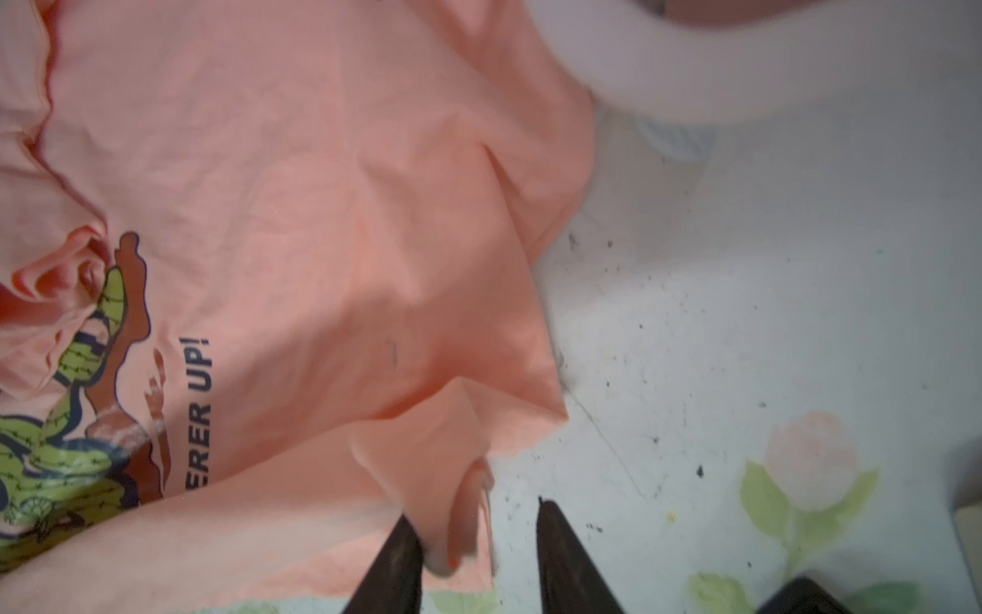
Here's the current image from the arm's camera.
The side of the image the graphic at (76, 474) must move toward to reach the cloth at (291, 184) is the right.
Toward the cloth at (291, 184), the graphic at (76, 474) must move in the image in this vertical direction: up.
